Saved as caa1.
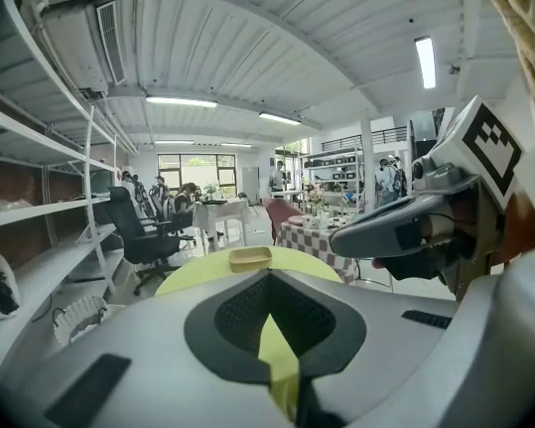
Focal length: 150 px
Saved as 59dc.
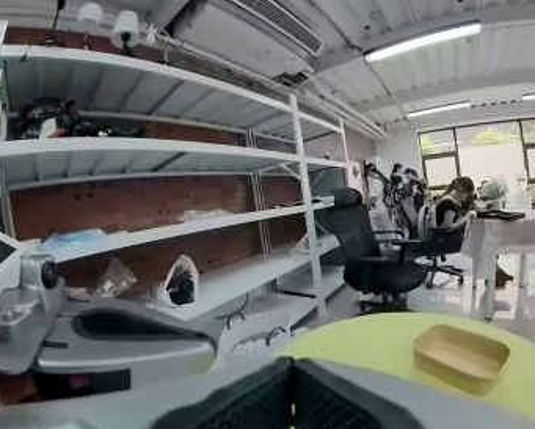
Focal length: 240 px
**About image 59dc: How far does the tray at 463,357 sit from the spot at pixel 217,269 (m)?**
1.90 m

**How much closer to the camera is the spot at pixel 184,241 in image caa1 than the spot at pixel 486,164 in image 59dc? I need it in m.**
1.23 m

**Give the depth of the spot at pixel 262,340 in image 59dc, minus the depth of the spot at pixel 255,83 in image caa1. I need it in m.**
-0.96 m

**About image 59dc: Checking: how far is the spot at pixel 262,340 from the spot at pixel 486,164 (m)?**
5.96 m

